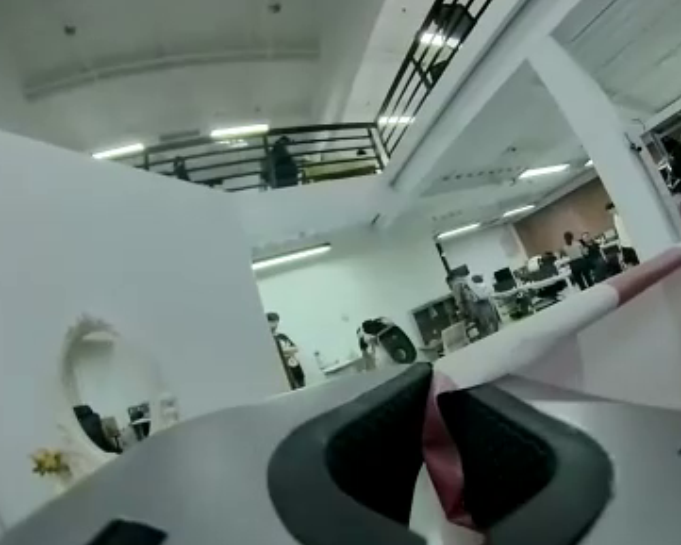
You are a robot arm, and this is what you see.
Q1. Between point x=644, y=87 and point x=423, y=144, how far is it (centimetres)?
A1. 338.5

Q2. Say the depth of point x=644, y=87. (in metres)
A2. 1.850

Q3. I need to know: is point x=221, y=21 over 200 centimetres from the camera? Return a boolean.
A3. True

